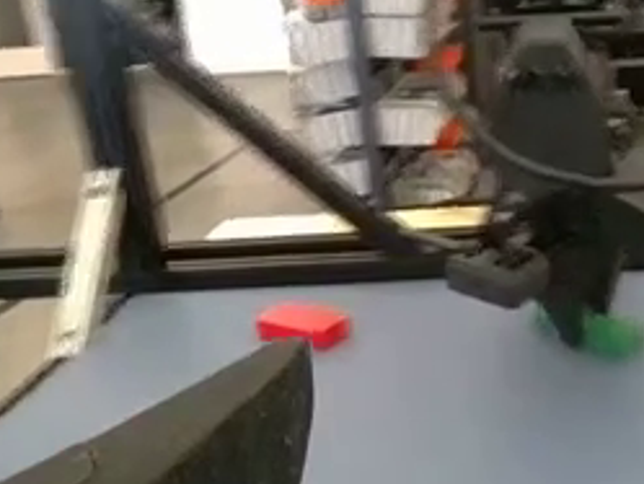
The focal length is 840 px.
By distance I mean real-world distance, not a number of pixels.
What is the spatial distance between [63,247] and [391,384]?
0.410m

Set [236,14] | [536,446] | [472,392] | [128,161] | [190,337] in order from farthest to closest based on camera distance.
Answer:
[236,14]
[128,161]
[190,337]
[472,392]
[536,446]

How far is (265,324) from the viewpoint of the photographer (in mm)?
594

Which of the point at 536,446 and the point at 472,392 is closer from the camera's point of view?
the point at 536,446

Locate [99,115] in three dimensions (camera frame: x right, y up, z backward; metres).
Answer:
(-0.162, 0.096, -0.676)

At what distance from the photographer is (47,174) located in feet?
13.970

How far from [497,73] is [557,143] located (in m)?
0.044

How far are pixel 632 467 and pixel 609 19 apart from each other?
0.226m

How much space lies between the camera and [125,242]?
0.709 metres

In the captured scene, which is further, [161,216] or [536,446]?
[161,216]

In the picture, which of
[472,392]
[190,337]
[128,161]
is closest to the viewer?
[472,392]

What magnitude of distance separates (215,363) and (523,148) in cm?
27.3

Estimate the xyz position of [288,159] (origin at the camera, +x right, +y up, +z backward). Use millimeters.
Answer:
(-23, 64, -661)

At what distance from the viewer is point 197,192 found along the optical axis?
142.38 inches

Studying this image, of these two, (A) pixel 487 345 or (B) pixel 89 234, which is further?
(B) pixel 89 234

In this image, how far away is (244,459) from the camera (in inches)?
3.49

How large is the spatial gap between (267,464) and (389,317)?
0.509 metres

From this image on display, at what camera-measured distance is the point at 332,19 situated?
102.88 inches

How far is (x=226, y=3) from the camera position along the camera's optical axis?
16.186 ft

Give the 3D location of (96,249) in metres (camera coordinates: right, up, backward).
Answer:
(-0.160, -0.005, -0.667)

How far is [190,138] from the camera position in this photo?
13.421 feet

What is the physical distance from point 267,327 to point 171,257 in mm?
175

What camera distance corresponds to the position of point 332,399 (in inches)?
19.89
